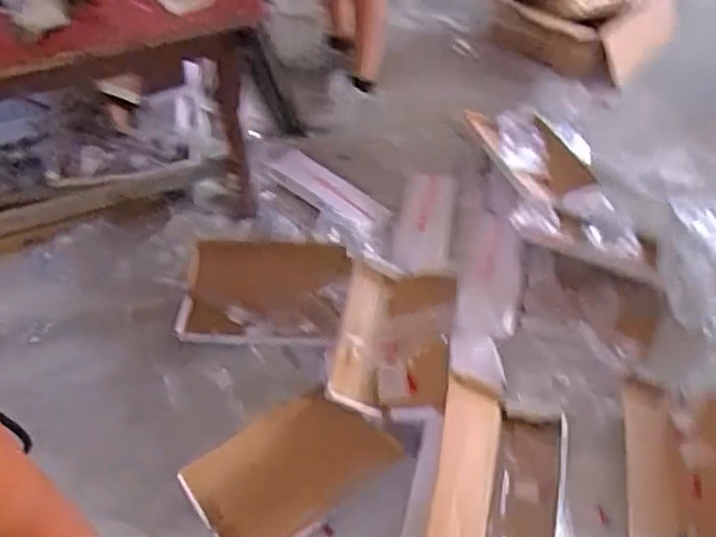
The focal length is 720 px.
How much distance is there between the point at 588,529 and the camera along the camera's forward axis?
1382mm

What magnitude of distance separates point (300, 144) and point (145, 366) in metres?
0.925

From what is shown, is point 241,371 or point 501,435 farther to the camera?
point 241,371

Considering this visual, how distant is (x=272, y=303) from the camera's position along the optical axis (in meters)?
1.858

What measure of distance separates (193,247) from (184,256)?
3.5cm

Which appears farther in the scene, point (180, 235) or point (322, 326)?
point (180, 235)

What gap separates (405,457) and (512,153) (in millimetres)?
1147

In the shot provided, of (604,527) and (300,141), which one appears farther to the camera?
(300,141)

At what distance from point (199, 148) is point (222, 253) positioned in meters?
0.415

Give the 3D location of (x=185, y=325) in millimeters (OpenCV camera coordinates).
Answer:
(-447, 149, 1884)

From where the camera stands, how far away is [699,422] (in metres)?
1.621

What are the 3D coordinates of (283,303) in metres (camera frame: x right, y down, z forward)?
(-0.190, 0.089, 1.845)

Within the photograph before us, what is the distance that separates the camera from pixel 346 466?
150.0 cm

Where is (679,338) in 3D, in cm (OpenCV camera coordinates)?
(80.0, 17.3, 177.1)

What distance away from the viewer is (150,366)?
5.828 ft

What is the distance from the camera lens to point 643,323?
1.800 m

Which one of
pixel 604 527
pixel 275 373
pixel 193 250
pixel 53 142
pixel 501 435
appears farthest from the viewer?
pixel 53 142

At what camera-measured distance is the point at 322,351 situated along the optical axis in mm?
1742

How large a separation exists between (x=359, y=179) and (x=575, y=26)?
1074 mm

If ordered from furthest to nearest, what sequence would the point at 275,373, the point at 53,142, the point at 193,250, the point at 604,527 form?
the point at 53,142
the point at 193,250
the point at 275,373
the point at 604,527

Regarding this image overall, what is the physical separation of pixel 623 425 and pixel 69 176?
1725mm

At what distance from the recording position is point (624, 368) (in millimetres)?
1692

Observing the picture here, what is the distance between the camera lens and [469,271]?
2009mm
